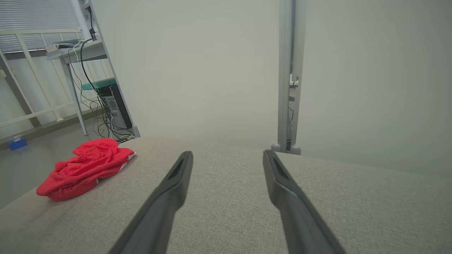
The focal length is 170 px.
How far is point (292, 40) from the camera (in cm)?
54.8
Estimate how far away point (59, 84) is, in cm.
197.5
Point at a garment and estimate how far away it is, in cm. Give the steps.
Location: (101, 159)
Edges: (40, 195), (117, 147)
Span in the image = √((117 − 40)² + (195 − 147)²) = 91 px
Physical span ≈ 20.1 cm
Distance from the camera = focal length × physical span / span in the image = 170 × 20.1 / 91 = 37.5 cm
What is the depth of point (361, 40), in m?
0.461
